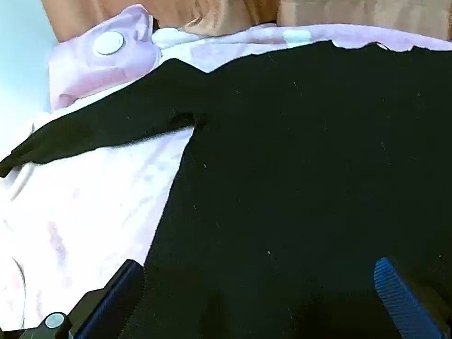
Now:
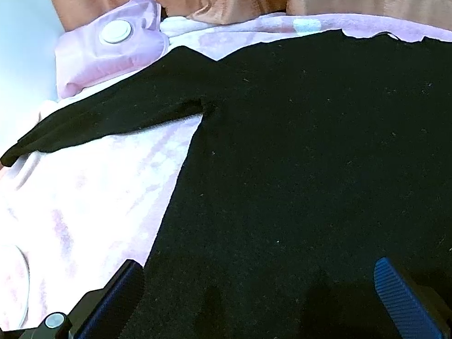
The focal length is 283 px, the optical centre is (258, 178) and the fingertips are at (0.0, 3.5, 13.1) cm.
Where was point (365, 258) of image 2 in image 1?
[358, 264]
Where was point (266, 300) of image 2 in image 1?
[262, 305]
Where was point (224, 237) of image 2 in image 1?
[219, 247]
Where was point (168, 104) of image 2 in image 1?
[160, 116]
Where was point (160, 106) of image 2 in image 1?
[153, 118]
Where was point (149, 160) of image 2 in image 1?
[142, 172]
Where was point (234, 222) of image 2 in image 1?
[228, 233]
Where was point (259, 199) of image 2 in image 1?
[252, 210]
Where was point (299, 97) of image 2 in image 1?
[289, 110]
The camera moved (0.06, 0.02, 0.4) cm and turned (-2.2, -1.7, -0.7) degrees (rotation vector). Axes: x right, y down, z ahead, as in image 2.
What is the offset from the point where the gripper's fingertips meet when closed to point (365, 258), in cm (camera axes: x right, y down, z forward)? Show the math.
In image 1: (358, 264)
Lens distortion: too large to triangulate
Estimated depth: about 15.8 cm
Right of the camera: about 6.5 cm
Down from the camera: about 4.9 cm
Offset = (right, down, depth) - fingertips = (6.5, 4.9, 15.8) - (0.0, 3.5, 13.1) = (6.5, 1.4, 2.7) cm
Between the fingers? no
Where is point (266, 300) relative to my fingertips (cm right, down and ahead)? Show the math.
In image 1: (262, 305)
Lens distortion: too large to triangulate
Estimated depth: about 15.1 cm
Right of the camera: about 0.5 cm
Down from the camera: about 7.0 cm
Offset = (right, down, depth) - fingertips = (0.5, 7.0, 15.1) - (0.0, 3.5, 13.1) = (0.5, 3.5, 2.0) cm
Between the fingers? no
